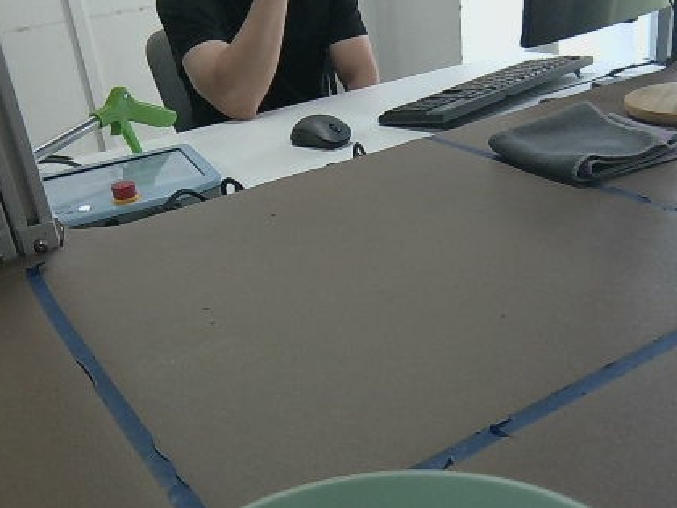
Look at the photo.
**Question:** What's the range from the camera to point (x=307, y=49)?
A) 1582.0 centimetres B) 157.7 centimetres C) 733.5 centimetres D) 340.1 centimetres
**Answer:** B) 157.7 centimetres

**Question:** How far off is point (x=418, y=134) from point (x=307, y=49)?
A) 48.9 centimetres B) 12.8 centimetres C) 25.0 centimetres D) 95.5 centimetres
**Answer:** A) 48.9 centimetres

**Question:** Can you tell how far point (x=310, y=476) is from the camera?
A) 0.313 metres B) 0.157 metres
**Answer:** A) 0.313 metres

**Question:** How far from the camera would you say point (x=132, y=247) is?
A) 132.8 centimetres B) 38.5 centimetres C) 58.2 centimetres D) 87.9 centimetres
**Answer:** C) 58.2 centimetres

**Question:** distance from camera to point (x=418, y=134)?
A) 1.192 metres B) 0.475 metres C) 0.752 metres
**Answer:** A) 1.192 metres

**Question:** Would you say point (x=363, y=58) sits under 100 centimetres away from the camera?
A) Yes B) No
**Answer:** B) No

